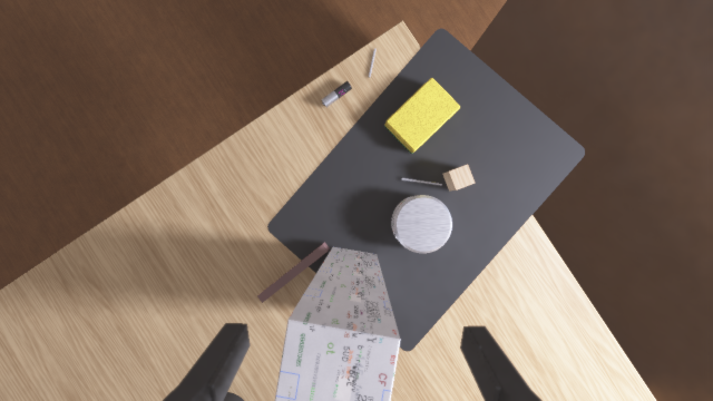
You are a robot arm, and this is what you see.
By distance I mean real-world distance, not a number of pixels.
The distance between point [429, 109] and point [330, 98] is 6 inches.
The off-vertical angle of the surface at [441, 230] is 90 degrees.
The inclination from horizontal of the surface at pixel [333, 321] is 90 degrees.
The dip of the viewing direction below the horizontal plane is 89 degrees.
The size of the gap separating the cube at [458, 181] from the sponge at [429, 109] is 2 inches.
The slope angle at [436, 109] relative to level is 0 degrees.
